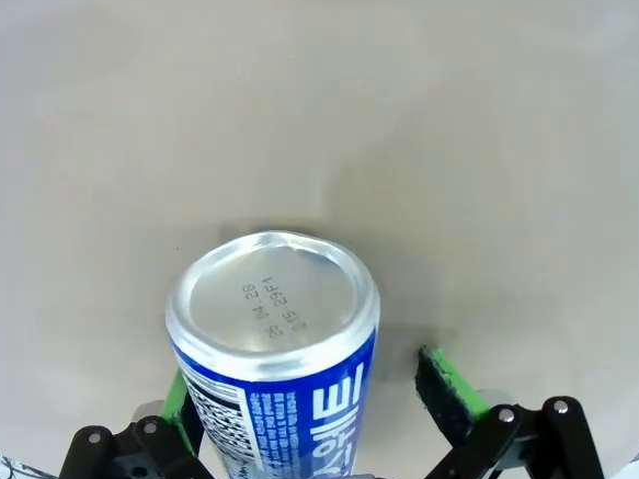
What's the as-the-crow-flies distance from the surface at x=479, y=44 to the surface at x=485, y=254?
2.7 inches
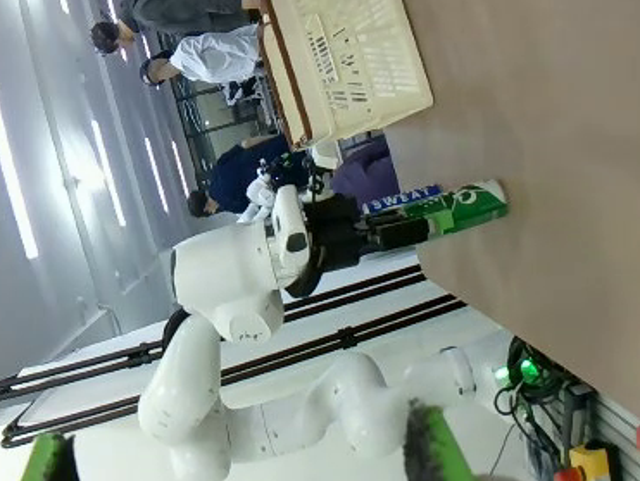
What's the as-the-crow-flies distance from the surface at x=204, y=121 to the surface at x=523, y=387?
230.8 inches
